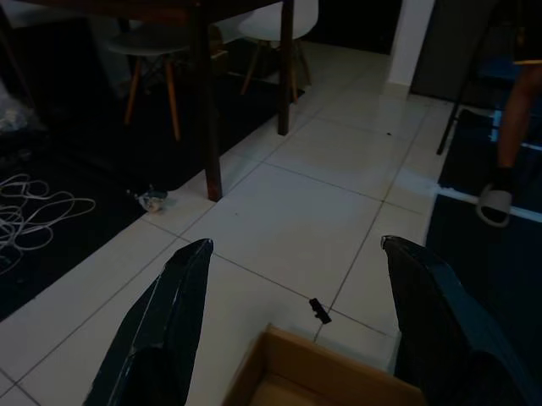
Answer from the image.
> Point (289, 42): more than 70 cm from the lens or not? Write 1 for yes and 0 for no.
1
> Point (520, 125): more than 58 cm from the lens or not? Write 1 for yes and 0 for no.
1
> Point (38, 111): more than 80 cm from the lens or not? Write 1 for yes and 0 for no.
1
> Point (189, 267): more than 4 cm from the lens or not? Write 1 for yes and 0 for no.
1
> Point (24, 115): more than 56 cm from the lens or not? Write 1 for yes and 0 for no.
1
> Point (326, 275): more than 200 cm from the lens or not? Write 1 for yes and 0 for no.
0
